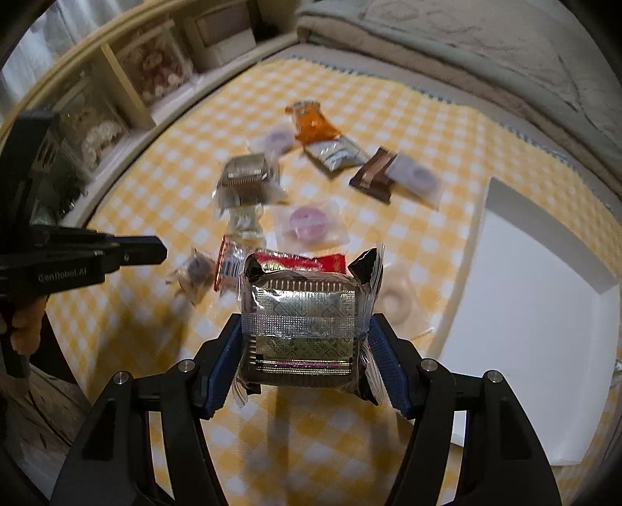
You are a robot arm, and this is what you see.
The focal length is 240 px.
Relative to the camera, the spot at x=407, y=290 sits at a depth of 8.6 inches.
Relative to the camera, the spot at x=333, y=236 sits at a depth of 10.0 inches.
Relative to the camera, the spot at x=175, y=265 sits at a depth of 10.0 inches.
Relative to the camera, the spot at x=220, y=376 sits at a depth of 2.8 inches.
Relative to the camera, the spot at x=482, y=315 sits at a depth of 7.5 inches.
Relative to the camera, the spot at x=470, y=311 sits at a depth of 7.7 inches.
